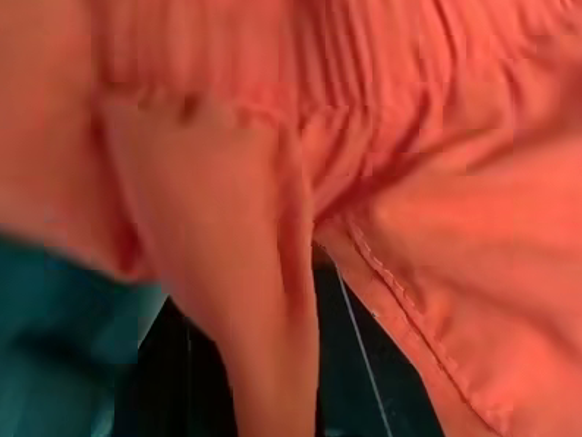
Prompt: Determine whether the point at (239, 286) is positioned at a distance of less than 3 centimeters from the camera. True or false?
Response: False.

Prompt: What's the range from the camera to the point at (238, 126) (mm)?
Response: 77 millimeters.

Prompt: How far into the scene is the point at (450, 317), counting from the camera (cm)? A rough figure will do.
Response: 10 centimeters.

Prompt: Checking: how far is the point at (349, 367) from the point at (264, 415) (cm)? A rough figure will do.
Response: 1 centimeter.

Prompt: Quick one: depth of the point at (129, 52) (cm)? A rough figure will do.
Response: 9 centimeters.

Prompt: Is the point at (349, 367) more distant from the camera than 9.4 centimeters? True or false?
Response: False.

